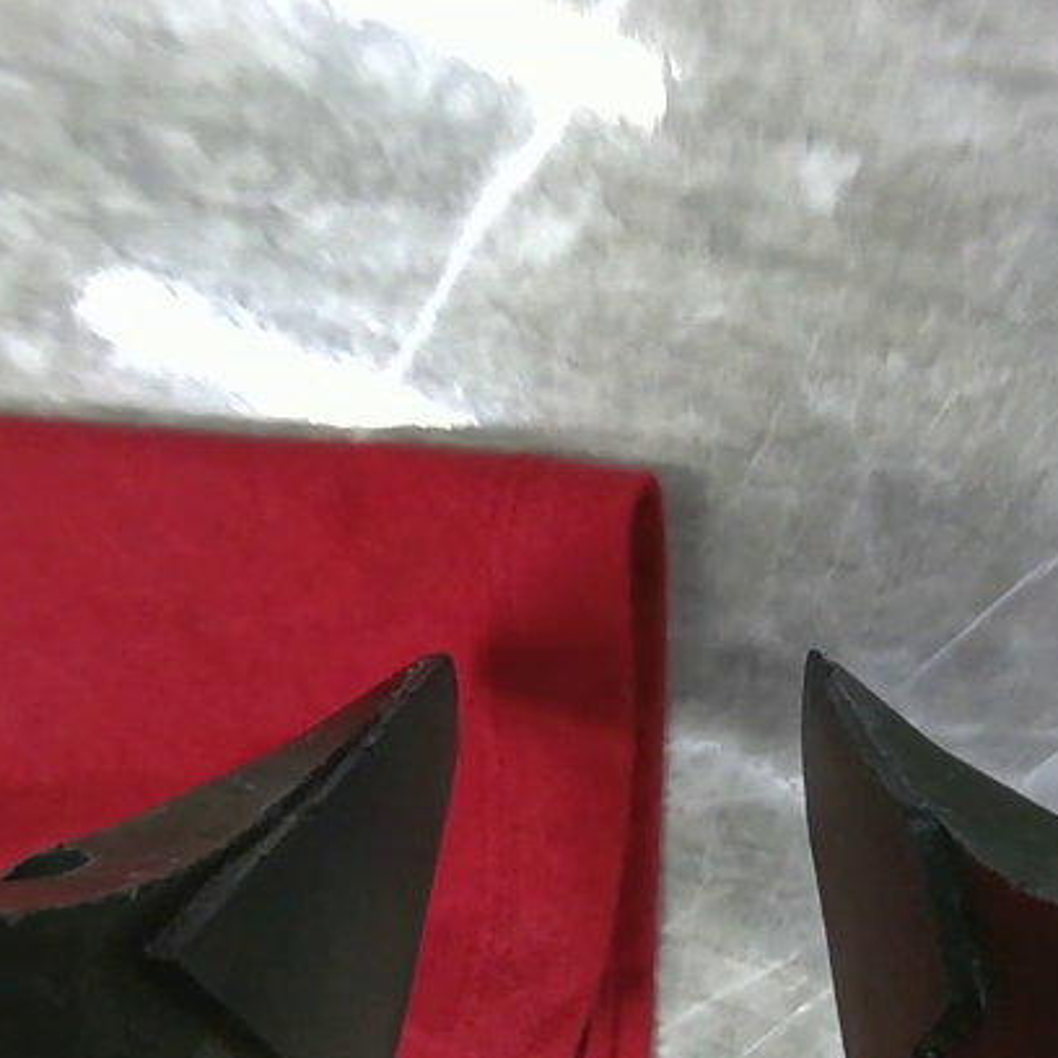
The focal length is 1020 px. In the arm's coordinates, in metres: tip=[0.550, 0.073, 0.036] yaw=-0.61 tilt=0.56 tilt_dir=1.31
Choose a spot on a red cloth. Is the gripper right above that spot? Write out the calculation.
Red cloth: pixel (73, 621)
Going straight down, the gripper lands at: (640, 651)
Offset right in the image ≈ -0.107 m
Offset up in the image ≈ -0.006 m (measured parallel to the ground, though from here the point appears above the landing spot)
Image right, in the arm's axes = (cos(yaw), sin(yaw)) = (cos(-0.61), sin(-0.61)) = (0.820, -0.573)
Image up, in the arm's axes = (-sin(yaw), cos(yaw)) = (0.573, 0.820)
Move = offset right × image right + offset up × image up = -0.107 × (0.820, -0.573) + (-0.006) × (0.573, 0.820) = (-0.091, 0.056) m
Goal = tip + move = (0.550, 0.073) + (-0.091, 0.056) = (0.459, 0.129) m
Distance to move = √((-0.091)² + 0.056²) = 0.107 m
Lined up (within 0.02 m)? 0.107 ≥ 0.02, so no
